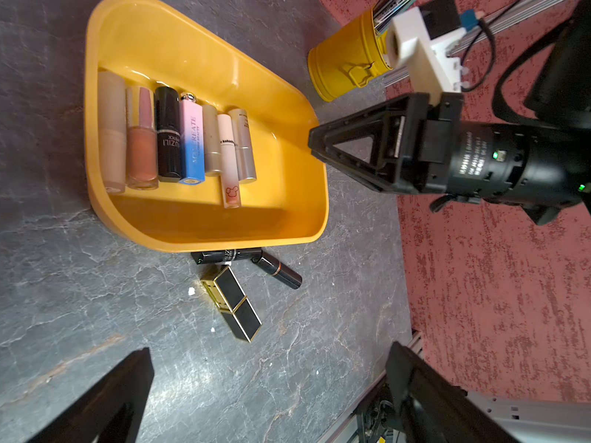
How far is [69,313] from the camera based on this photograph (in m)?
0.154

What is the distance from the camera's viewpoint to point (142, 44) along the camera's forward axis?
0.592 feet

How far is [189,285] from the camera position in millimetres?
226

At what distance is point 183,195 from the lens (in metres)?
0.226

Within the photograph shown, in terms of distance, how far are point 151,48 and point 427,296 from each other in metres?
0.824

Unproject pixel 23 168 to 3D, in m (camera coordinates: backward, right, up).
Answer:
(-0.143, -0.177, 0.033)

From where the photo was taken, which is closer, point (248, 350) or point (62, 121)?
point (62, 121)

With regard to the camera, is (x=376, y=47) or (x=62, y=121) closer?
(x=62, y=121)

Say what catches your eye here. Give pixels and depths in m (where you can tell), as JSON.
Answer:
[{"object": "square black-and-gold lipstick", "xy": [232, 303], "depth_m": 0.235}, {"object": "copper band", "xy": [278, 270]}, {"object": "round black tube", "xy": [226, 256]}, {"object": "slate-patterned table", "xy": [33, 268], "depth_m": 0.143}, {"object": "storage box", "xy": [283, 172], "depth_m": 0.342}]

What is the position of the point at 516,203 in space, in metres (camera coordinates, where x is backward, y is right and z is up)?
(-0.227, 0.181, 0.014)

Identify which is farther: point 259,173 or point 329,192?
point 329,192

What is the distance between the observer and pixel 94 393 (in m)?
0.066

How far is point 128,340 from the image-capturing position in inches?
7.11

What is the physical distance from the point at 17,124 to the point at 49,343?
5.32 inches

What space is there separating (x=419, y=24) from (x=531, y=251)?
25.71 inches

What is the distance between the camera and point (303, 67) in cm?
43.3

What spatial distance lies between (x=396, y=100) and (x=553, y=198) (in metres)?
0.136

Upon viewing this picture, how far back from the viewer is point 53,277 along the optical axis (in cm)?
15.0
